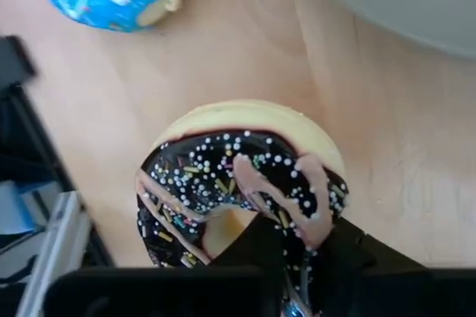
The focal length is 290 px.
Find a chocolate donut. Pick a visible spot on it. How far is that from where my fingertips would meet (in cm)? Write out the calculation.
Where the fingertips would meet: pixel (293, 208), depth ≈ 10.9 cm
Chocolate donut: pixel (243, 157), depth ≈ 7.8 cm
Forward = object depth - fingertip depth = 7.8 - 10.9 = -3.1 cm
Right of the fingertips ≈ -1.6 cm
Down from the fingertips ≈ -1.9 cm
Total distance = sqrt(forward^2 + right^2 + down^2) = sqrt((-3.1)^2 + (-1.6)^2 + (-1.9)^2) = 4.0 cm
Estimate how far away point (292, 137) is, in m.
0.08
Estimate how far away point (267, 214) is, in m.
0.08
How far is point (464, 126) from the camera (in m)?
0.11
